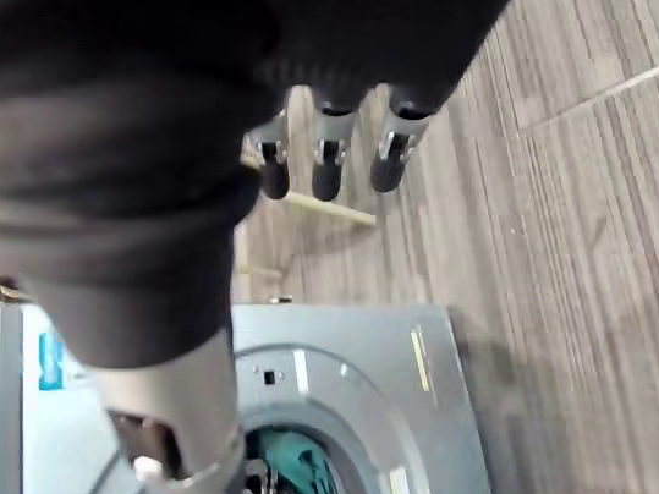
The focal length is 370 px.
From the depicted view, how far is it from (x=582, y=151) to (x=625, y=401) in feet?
1.171

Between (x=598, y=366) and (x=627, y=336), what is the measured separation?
0.187ft

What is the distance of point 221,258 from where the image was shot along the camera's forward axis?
0.201ft

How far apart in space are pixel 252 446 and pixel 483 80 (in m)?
0.701

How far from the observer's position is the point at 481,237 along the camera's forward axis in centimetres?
67.6

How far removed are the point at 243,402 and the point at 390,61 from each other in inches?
15.30

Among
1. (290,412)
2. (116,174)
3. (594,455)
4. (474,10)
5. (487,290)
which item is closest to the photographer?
(116,174)

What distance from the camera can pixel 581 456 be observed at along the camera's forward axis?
21.17 inches

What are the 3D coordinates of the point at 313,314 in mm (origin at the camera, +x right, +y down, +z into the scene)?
(-21, 87, 475)

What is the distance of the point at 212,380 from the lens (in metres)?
0.073

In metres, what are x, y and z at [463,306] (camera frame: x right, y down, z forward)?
(0.248, 0.110, 0.692)

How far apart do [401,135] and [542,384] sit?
1.938 feet

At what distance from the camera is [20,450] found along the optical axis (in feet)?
0.871

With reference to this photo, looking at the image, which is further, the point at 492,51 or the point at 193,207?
the point at 492,51

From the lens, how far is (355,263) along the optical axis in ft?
3.041

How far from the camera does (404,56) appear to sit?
0.224 ft

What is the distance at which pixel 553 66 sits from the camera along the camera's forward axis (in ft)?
1.963

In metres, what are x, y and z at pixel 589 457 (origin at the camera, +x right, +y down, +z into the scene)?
(0.369, 0.299, 0.530)

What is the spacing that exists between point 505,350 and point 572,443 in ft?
0.499

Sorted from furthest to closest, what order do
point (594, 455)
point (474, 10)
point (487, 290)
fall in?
1. point (487, 290)
2. point (594, 455)
3. point (474, 10)

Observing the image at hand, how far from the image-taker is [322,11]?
4.9cm

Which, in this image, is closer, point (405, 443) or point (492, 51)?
point (405, 443)

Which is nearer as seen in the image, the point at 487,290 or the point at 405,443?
the point at 405,443
